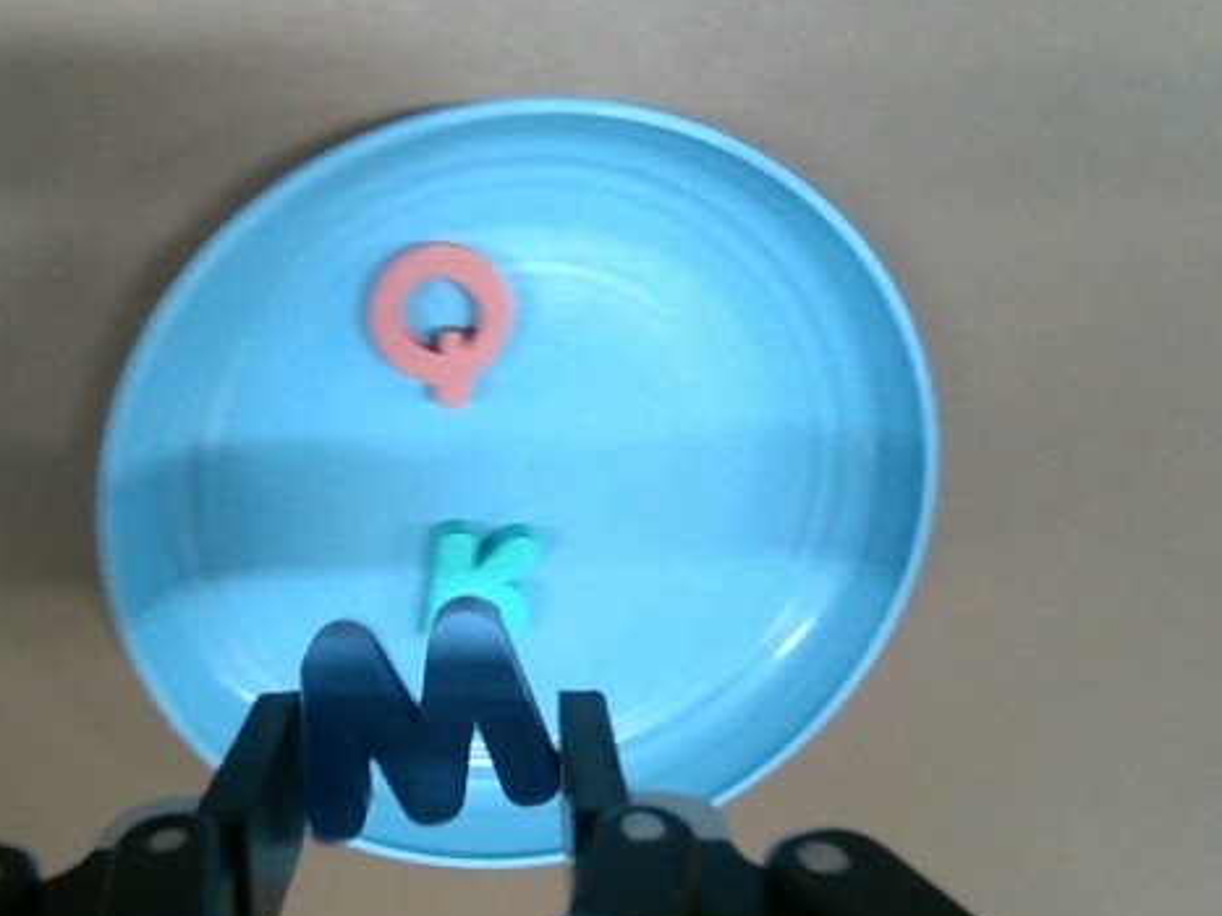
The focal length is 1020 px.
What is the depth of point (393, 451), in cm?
24.7
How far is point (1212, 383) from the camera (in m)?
0.280
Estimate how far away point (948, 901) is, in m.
0.101
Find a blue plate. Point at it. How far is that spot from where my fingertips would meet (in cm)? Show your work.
Where the fingertips would meet: at (430, 739), depth ≈ 16.4 cm
Blue plate: at (697, 412), depth ≈ 25.5 cm
Forward = object depth − fingertip depth = 25.5 − 16.4 = 9.1 cm
Right of the fingertips ≈ 6.1 cm
Down from the fingertips ≈ -4.9 cm
Straight-line distance = √(forward² + right² + down²) = √(9.1² + 6.1² + (-4.9)²) = 12.0 cm
